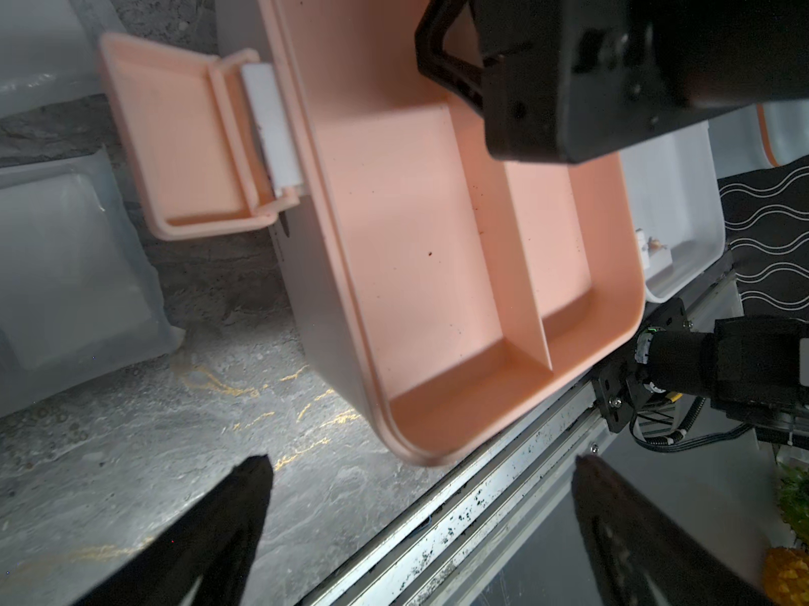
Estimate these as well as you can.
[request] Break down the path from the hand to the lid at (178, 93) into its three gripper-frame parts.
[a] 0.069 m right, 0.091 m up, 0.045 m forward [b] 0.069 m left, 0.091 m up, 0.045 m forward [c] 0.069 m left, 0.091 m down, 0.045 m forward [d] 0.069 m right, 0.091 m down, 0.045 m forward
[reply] b
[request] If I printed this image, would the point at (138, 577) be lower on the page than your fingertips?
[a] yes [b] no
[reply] a
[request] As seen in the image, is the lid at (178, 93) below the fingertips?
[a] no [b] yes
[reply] a
